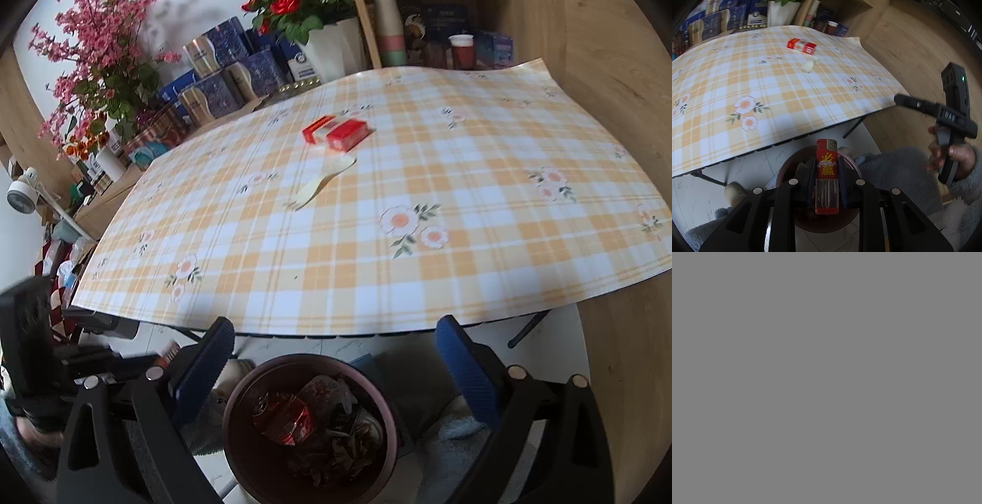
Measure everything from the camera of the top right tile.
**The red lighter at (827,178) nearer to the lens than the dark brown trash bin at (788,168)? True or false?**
true

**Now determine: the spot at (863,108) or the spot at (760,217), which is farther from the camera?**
the spot at (863,108)

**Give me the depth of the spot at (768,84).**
0.199 metres

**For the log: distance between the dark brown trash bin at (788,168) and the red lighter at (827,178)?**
0.230 metres

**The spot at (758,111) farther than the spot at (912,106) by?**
0.037 metres

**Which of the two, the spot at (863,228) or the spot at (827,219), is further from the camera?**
the spot at (827,219)

